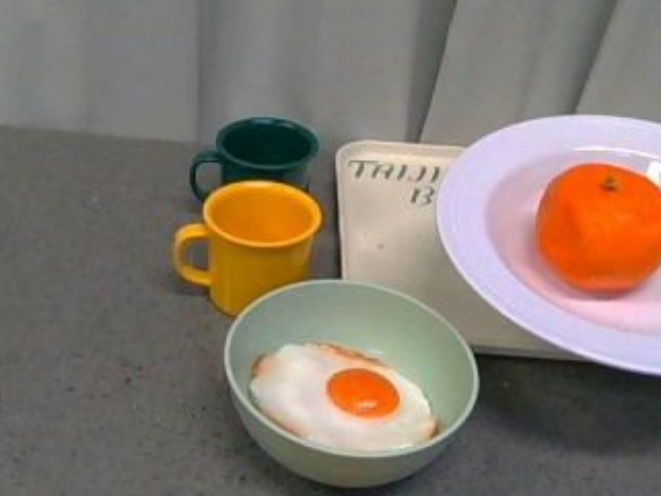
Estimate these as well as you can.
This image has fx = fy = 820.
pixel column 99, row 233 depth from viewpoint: 0.614 m.
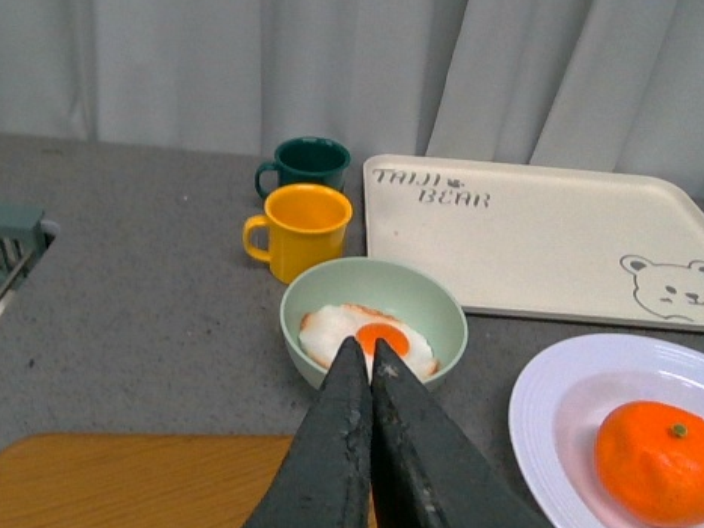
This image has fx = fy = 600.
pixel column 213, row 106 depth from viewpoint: 0.697 m.
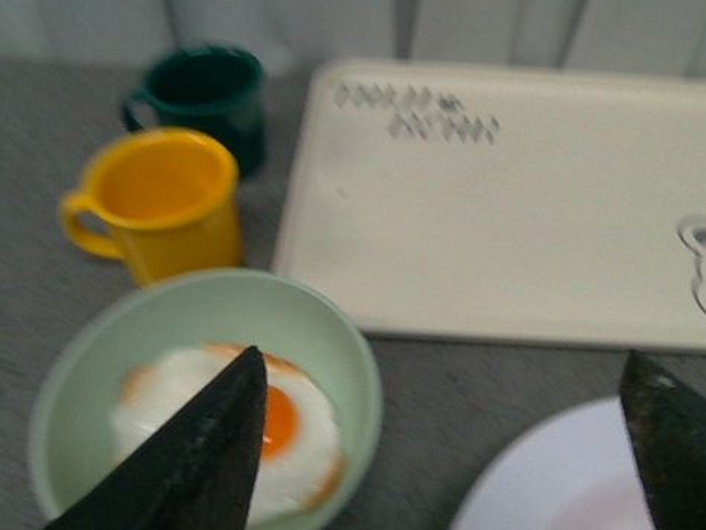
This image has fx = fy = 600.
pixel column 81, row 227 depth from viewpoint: 0.342 m.
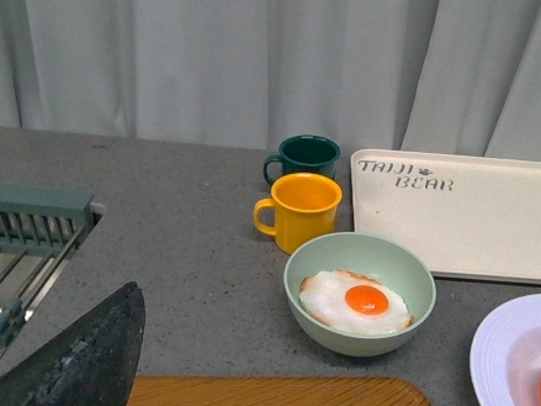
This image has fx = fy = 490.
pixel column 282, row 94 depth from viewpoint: 0.716 m.
